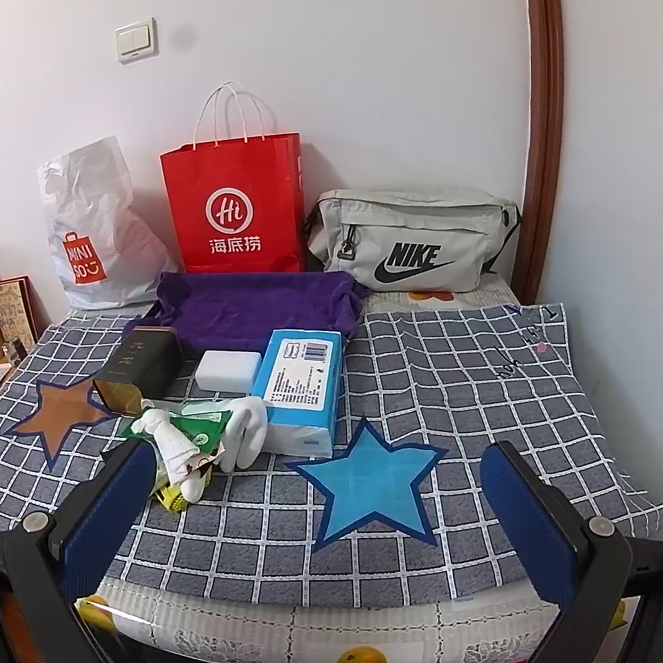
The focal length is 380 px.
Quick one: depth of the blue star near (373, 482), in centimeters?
36.1 cm
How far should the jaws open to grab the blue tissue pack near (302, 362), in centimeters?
9.3 cm
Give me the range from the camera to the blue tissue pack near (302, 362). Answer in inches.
17.4 in
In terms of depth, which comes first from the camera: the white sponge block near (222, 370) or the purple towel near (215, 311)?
the white sponge block
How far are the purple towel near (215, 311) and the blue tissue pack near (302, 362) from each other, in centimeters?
26.6 cm
